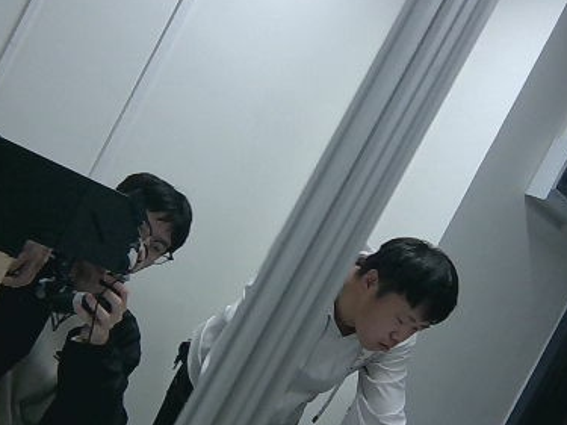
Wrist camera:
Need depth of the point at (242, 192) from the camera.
approximately 9.2 feet
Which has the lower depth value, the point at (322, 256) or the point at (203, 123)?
the point at (322, 256)
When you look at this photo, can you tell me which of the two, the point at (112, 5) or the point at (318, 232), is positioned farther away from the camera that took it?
the point at (112, 5)
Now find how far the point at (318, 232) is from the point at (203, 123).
approximately 7.0 feet
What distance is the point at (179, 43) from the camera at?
approximately 8.2 feet
